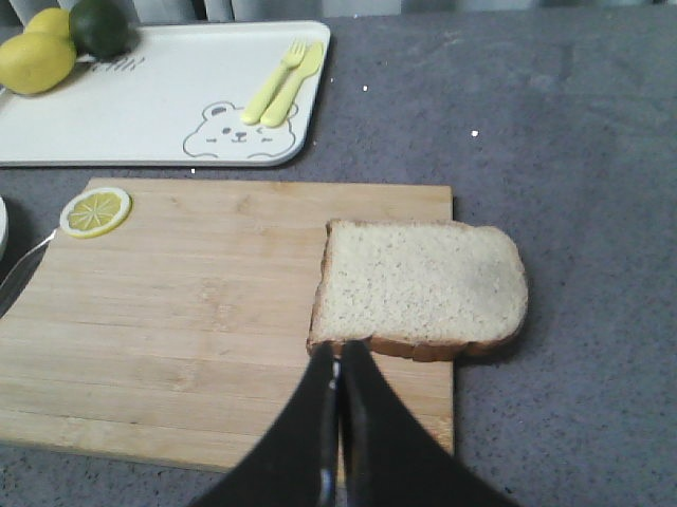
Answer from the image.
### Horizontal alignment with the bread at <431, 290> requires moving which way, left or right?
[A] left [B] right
B

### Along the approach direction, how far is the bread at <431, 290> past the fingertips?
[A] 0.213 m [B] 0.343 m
A

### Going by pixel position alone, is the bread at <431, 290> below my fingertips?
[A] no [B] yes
A

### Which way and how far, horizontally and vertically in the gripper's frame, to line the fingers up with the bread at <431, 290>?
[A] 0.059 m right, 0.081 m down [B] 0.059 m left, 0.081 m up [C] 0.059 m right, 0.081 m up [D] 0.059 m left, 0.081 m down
A

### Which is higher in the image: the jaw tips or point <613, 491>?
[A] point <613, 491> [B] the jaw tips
B

